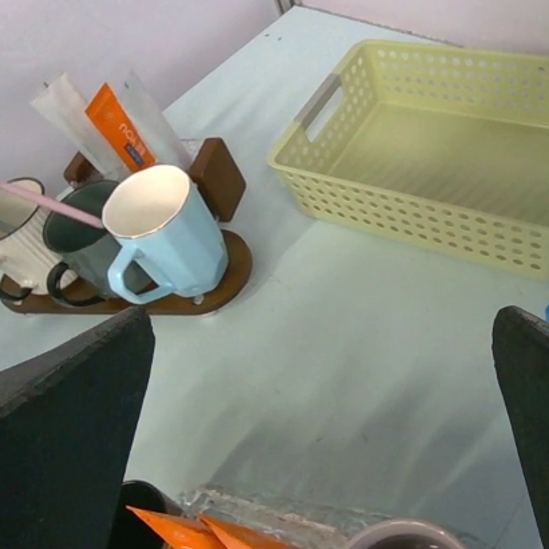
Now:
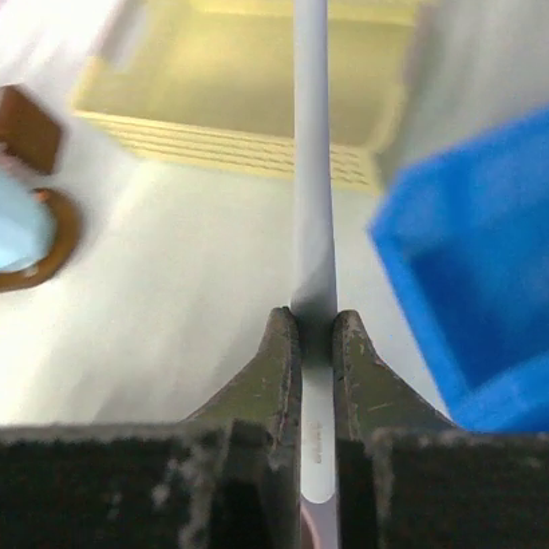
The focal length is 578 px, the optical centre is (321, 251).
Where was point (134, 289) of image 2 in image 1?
[291, 334]
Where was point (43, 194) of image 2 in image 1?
[224, 233]
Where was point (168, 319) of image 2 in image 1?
[320, 366]
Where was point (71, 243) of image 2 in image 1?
[240, 281]
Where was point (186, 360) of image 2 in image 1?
[335, 409]
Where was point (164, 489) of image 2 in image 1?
on the gripper
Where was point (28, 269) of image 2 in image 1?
[198, 297]
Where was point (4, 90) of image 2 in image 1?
[208, 140]
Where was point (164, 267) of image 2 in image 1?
[322, 317]
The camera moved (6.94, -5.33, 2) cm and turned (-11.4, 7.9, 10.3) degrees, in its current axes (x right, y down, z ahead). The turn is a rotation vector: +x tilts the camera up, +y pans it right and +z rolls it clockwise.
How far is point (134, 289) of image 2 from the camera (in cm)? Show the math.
Same point in image 1: (291, 334)
Lens distortion: small
Without the rotation = (291, 334) rotated by (11.4, -7.9, -10.3) degrees = (216, 230)
Disparity in x = 216 - 134 = 82 px
Pixels from centre = 216 - 321 = -105 px
Depth = (focal length * move right - pixels from centre * move ahead) / disparity = (578 * 6.94 - (-105) * 2) / 82 = (4011.32 - (-210)) / 82 = 4221.32 / 82 = 51.5 cm
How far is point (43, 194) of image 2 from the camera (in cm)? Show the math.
Same point in image 1: (224, 233)
Lens distortion: small
Without the rotation = (224, 233) rotated by (11.4, -7.9, -10.3) degrees = (124, 140)
Disparity in x = 124 - 43 = 81 px
Pixels from centre = 124 - 321 = -197 px
Depth = (focal length * move right - pixels from centre * move ahead) / disparity = (578 * 6.94 - (-197) * 2) / 81 = (4011.32 - (-394)) / 81 = 4405.32 / 81 = 54.4 cm
